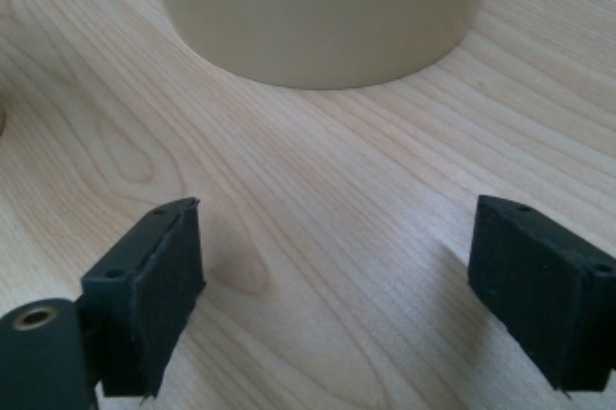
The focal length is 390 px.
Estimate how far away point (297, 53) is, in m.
0.125
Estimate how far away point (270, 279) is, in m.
0.104
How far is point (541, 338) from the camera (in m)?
0.069
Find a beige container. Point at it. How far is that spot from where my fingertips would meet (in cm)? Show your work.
Where the fingertips would meet: at (333, 216), depth ~ 11.2 cm
Beige container: at (297, 31), depth ~ 11.8 cm
Forward = object depth - fingertip depth = 11.8 - 11.2 = 0.6 cm
Right of the fingertips ~ -1.1 cm
Down from the fingertips ~ -5.5 cm
Straight-line distance = sqrt(forward**2 + right**2 + down**2) = sqrt(0.6**2 + (-1.1)**2 + (-5.5)**2) = 5.6 cm
